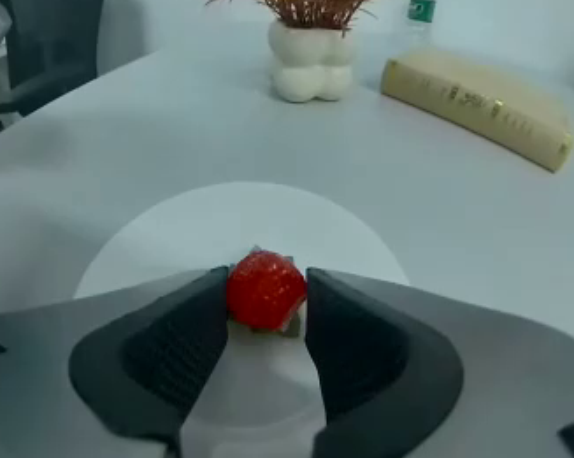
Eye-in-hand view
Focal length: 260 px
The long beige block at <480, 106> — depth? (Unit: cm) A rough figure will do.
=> 22 cm
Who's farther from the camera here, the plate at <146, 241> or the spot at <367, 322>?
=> the plate at <146, 241>
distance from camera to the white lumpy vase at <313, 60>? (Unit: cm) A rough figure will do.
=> 23 cm
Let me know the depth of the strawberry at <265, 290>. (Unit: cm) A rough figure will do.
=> 12 cm
